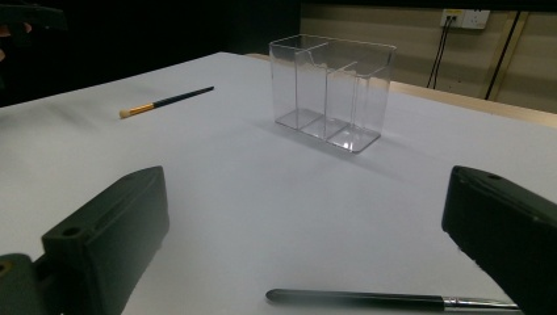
If you measured from the camera, how much farther would the surface at (444, 133) be than the surface at (392, 209)? In centimetres, please. Answer in JSON.

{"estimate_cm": 9.7}

The black brush at (381, 299) or the surface at (327, 154): which one is farther away from the camera? Answer in JSON.

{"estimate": "surface at (327, 154)"}

Give me the range from the camera to the surface at (351, 62). In centimetres, please. Answer in JSON.

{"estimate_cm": 32.1}

